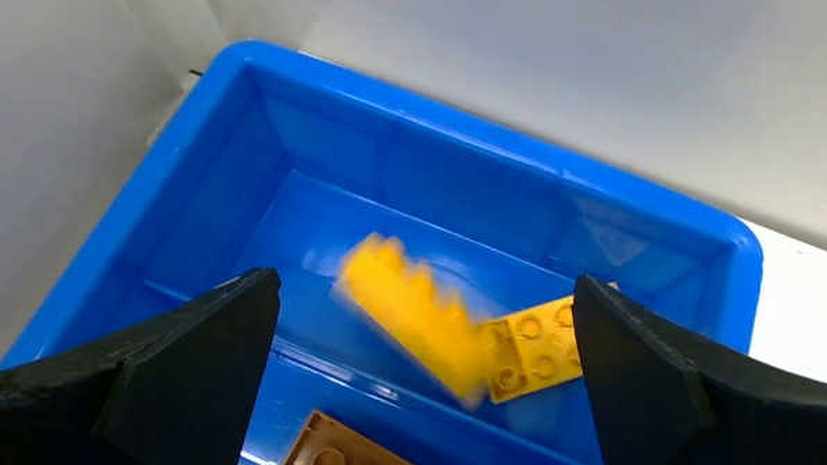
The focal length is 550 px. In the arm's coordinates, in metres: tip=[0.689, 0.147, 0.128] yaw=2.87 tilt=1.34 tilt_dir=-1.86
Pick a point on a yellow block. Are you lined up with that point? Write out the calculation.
Yellow block: pixel (433, 326)
Going straight down, the gripper lands at: (417, 338)
Error right in the image ≈ 0.006 m
Error up in the image ≈ 0.005 m
Image right, in the arm's axes = (cos(yaw), sin(yaw)) = (cos(2.87), sin(2.87)) = (-0.963, 0.268)
Image up, in the arm's axes = (-sin(yaw), cos(yaw)) = (-0.268, -0.963)
Move = error right * image right + error up * image up = 0.006 * (-0.963, 0.268) + 0.005 * (-0.268, -0.963) = (-0.007, -0.003) m
Target = tip + move = (0.689, 0.147) + (-0.007, -0.003) = (0.682, 0.144) m
Length of the move = sqrt((-0.007)^2 + (-0.003)^2) = 0.008 m
Lined up (within 0.02 m)? 0.008 < 0.02, so yes
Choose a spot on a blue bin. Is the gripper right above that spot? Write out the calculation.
Blue bin: pixel (292, 156)
Going straight down, the gripper lands at: (417, 338)
Error right in the image ≈ -0.061 m
Error up in the image ≈ 0.088 m
Image right, in the arm's axes = (cos(yaw), sin(yaw)) = (cos(2.87), sin(2.87)) = (-0.963, 0.268)
Image up, in the arm's axes = (-sin(yaw), cos(yaw)) = (-0.268, -0.963)
Move = error right * image right + error up * image up = -0.061 * (-0.963, 0.268) + 0.088 * (-0.268, -0.963) = (0.035, -0.101) m
Target = tip + move = (0.689, 0.147) + (0.035, -0.101) = (0.724, 0.046) m
Length of the move = sqrt(0.035^2 + (-0.101)^2) = 0.107 m
Lined up (within 0.02 m)? 0.107 >= 0.02, so no
